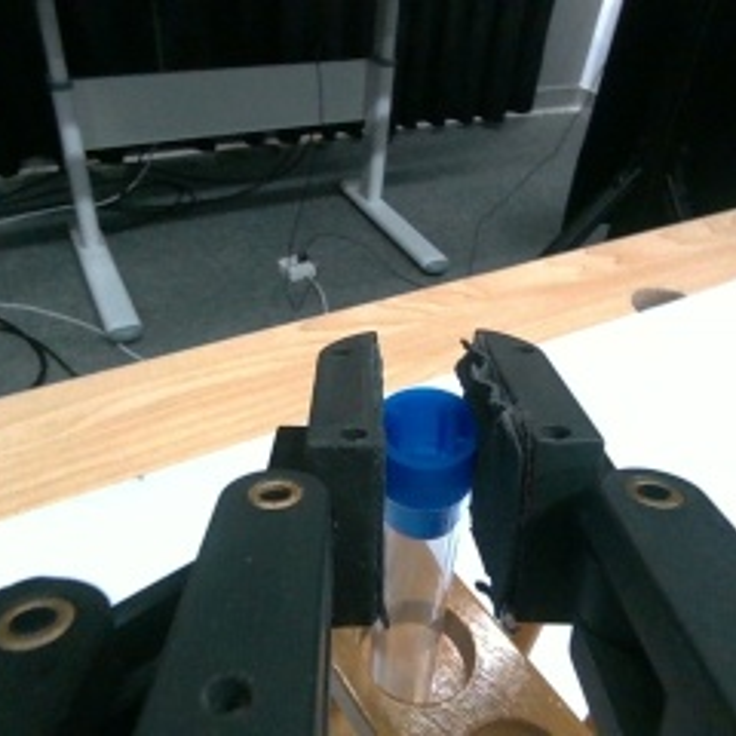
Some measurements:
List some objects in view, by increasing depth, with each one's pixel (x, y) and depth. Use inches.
grey metal table frame: [139, 108], 57.7 in
white power adapter: [299, 268], 60.9 in

